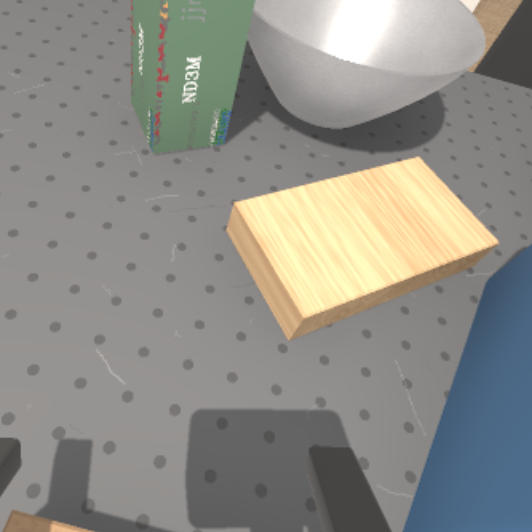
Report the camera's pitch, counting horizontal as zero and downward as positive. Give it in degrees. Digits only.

53

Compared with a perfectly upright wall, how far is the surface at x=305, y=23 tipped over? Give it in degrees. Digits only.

36

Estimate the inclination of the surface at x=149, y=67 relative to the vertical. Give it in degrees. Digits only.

0

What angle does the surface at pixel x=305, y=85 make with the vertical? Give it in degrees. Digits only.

31

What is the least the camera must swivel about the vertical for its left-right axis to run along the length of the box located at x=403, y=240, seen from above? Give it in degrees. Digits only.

29

